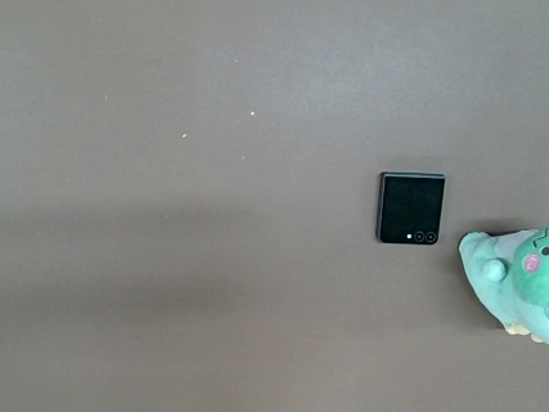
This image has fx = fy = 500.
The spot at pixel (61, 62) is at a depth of 22.4 inches.
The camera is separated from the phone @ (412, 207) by 23.3 inches.
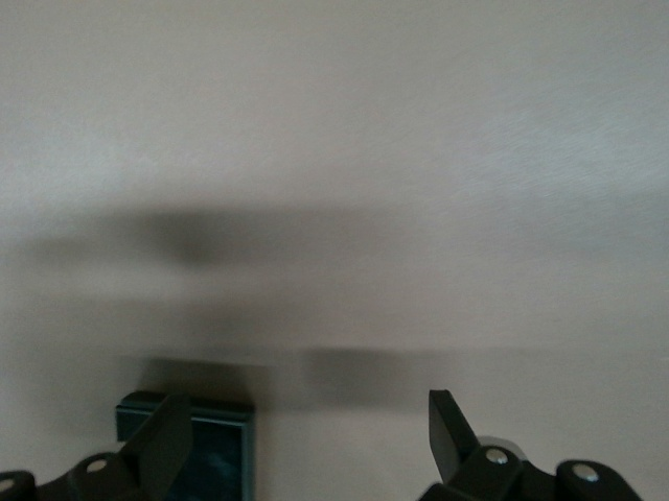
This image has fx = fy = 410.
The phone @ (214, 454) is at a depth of 8.1 inches.
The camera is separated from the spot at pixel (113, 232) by 8.4 inches.
